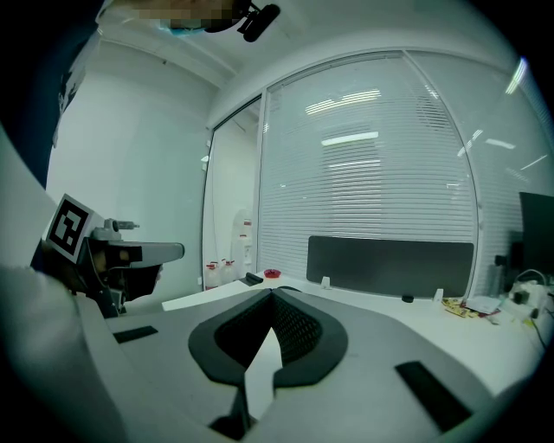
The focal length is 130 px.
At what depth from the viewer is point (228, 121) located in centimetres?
140.3

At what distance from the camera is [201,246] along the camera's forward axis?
1470mm

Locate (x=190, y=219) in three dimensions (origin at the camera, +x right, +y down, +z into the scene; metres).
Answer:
(-0.983, -0.061, 1.367)

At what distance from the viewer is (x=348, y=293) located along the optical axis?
0.510m

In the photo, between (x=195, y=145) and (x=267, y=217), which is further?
(x=195, y=145)

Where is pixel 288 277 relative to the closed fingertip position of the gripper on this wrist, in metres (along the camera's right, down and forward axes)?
(0.081, 0.252, 0.619)

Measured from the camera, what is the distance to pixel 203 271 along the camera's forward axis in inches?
58.35

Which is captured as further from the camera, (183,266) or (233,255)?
(233,255)

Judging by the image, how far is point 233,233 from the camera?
7.001 ft

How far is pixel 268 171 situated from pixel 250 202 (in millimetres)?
1326

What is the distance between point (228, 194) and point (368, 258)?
1886 mm

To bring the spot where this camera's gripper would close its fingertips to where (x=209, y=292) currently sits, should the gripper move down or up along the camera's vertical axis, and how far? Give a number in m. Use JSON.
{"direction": "down", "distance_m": 0.237}

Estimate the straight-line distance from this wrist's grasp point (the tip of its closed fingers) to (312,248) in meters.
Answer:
0.578

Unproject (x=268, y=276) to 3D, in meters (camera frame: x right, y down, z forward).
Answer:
(-0.040, 0.296, 0.718)

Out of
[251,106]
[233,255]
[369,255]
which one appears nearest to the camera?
[369,255]

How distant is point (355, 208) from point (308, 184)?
28.5 cm

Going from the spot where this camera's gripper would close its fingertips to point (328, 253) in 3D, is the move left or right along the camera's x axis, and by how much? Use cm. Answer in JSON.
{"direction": "right", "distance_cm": 25.9}

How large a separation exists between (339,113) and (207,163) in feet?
5.069

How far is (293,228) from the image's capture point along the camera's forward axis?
761mm

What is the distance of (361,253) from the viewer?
1.684 feet

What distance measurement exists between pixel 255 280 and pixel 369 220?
2.052ft

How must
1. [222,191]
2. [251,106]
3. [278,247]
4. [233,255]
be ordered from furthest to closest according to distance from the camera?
[233,255]
[222,191]
[251,106]
[278,247]

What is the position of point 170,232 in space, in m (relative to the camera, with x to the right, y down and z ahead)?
(-1.123, 0.082, 1.176)

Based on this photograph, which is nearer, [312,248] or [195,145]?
[312,248]

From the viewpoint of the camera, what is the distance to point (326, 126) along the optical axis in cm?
66.0

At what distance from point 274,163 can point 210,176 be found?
3.568 feet

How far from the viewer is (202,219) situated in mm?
1476
